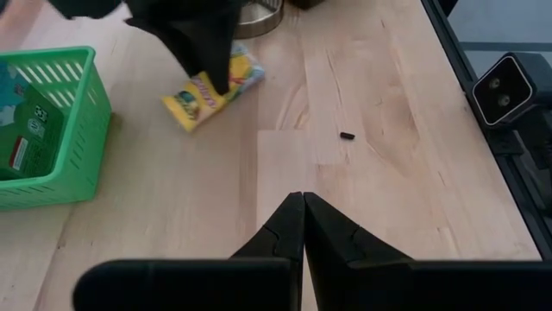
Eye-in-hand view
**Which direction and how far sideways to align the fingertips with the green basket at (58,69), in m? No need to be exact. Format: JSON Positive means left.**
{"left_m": 0.18}

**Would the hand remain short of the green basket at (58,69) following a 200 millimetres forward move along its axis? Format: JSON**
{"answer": false}

